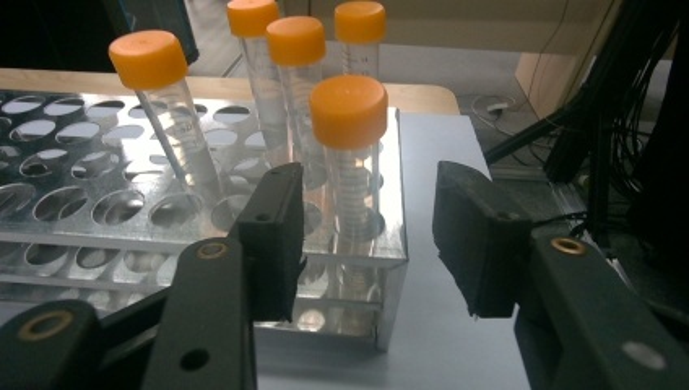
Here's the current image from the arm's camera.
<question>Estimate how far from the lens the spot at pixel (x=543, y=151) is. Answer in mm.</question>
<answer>Around 1471 millimetres.</answer>
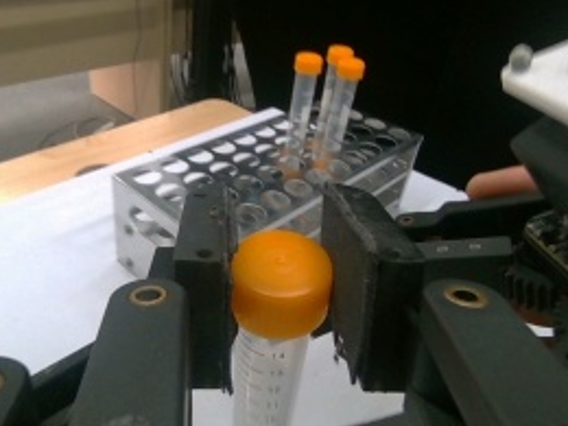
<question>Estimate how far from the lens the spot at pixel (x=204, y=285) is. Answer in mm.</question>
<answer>Around 77 millimetres.</answer>
